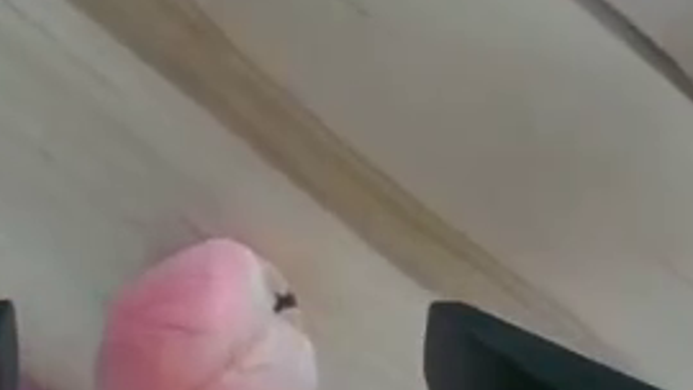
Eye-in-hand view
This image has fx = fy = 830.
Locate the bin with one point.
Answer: I can't see the bin here.
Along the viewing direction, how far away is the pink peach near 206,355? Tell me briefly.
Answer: The depth is 11.4 centimetres.
